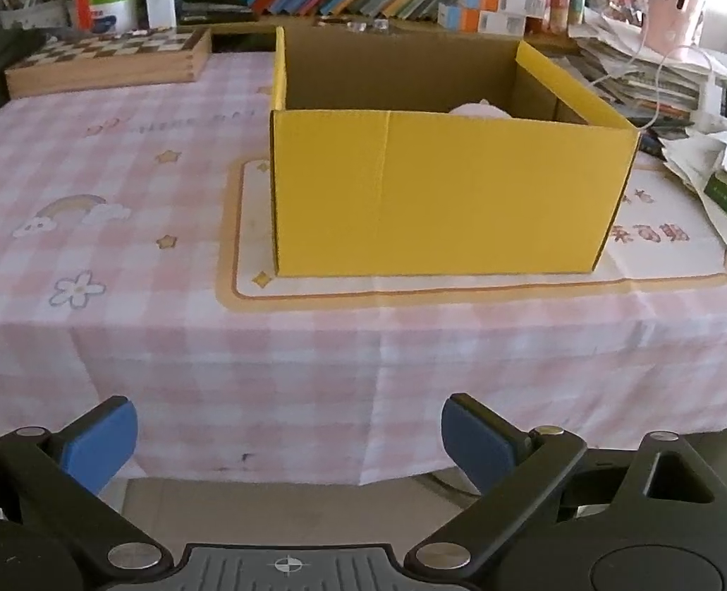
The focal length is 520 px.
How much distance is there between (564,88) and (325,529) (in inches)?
33.52

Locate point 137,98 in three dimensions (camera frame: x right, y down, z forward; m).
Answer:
(-0.276, -0.245, 0.578)

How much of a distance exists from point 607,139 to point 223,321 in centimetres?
26.7

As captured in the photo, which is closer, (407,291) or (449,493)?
(407,291)

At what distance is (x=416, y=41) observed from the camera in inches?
17.35

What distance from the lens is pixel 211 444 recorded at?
0.386m

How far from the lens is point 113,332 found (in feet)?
0.989

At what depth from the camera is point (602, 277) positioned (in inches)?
14.72

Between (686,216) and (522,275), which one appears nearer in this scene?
(522,275)

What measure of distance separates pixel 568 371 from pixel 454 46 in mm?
302

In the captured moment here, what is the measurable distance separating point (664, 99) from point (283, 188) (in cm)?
65.4

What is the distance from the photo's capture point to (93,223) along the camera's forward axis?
376mm

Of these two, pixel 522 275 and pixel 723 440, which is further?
pixel 723 440

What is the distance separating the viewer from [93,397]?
341mm

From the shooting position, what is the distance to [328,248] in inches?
13.08

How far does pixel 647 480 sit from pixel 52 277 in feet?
1.203

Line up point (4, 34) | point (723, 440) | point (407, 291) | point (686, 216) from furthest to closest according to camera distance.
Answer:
point (723, 440), point (4, 34), point (686, 216), point (407, 291)

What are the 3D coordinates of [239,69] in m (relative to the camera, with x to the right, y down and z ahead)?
(-0.165, -0.312, 0.665)

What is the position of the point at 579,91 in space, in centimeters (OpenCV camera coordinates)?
(17.2, -15.3, 36.2)

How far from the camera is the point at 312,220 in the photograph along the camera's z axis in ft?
1.037

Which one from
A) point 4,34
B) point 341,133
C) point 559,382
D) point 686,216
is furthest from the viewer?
point 4,34

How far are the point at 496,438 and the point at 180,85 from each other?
652mm

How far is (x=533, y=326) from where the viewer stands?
0.334 m
